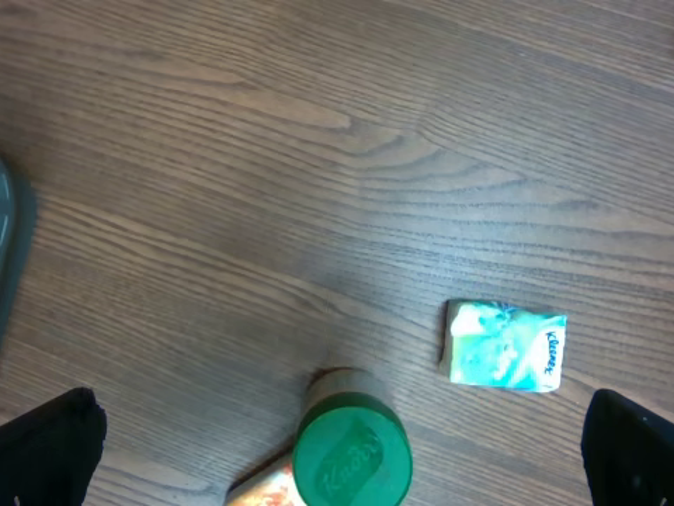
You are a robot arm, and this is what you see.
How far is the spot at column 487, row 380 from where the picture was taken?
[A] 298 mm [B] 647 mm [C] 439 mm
A
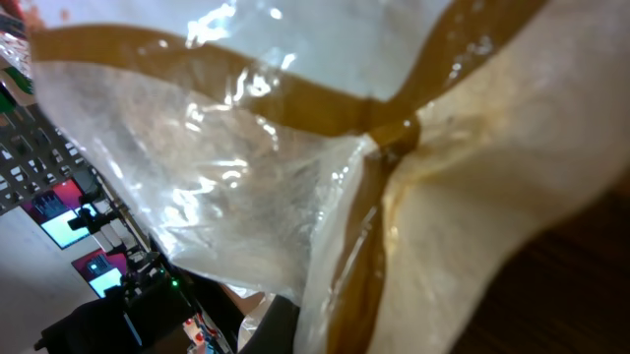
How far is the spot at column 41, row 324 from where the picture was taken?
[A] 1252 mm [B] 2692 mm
B
